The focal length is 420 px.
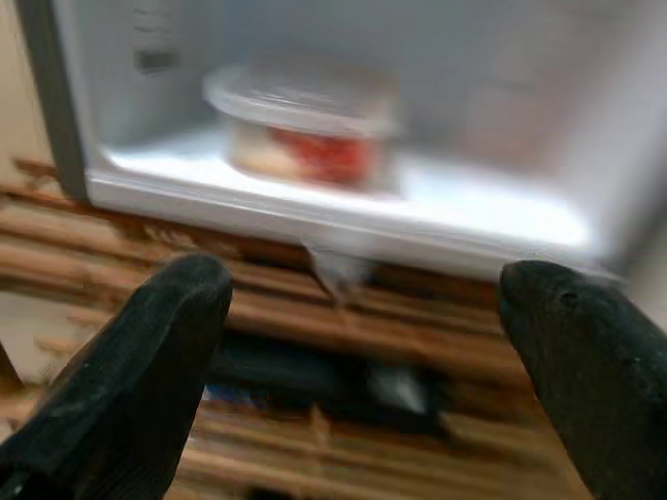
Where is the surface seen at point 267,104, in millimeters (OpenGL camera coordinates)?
(-47, 97, -293)

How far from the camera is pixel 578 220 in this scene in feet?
1.086

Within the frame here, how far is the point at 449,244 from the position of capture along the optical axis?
12.41 inches

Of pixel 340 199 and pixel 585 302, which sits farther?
pixel 340 199

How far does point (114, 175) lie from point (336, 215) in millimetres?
170

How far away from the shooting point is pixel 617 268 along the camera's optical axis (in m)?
0.305

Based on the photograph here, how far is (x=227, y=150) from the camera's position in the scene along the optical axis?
332 mm

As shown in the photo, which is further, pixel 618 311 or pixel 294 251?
pixel 294 251

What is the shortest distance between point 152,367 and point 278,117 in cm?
25.5

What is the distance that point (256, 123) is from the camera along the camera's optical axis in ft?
0.996

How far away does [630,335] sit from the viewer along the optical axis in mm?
65

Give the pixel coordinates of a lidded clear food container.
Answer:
(304, 126)

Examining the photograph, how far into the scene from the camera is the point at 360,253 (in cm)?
32.8

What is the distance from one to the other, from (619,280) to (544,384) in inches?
10.82

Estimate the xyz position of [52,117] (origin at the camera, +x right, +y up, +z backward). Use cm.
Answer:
(-19.4, 8.7, -28.7)

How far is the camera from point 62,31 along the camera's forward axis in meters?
0.257

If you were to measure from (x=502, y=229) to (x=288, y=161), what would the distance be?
0.560ft
